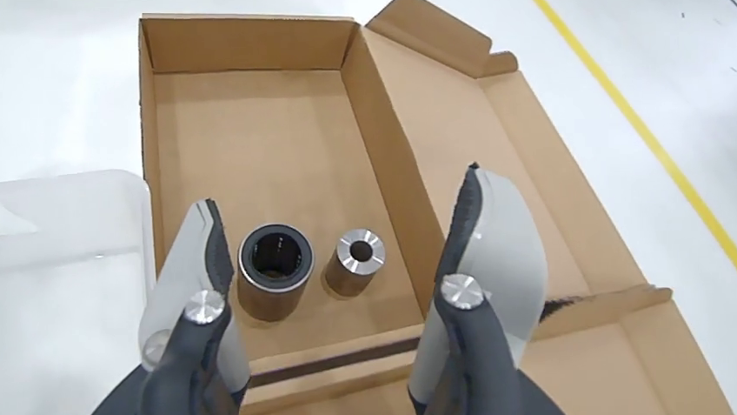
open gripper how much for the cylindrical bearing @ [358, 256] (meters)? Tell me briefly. I'd say 0.035 m.
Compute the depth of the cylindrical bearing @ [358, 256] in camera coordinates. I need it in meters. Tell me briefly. 0.333 m, roughly.
